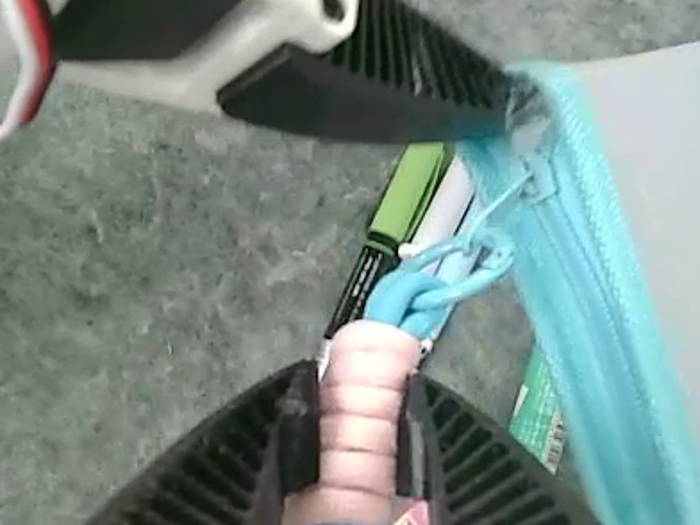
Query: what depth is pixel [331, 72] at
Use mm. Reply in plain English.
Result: The camera sees pixel [331, 72] at a depth of 132 mm.
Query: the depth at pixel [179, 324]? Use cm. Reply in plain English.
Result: From where the picture was taken, pixel [179, 324] is about 27.7 cm away.
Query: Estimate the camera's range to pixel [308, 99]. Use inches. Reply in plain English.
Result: From where the picture was taken, pixel [308, 99] is about 5.4 in away.
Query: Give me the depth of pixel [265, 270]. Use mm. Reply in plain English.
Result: Measured from the camera, pixel [265, 270] is 283 mm away.
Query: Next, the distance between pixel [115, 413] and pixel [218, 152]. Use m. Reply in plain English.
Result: The actual distance between pixel [115, 413] and pixel [218, 152] is close to 0.095 m.
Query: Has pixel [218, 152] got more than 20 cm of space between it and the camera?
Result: Yes
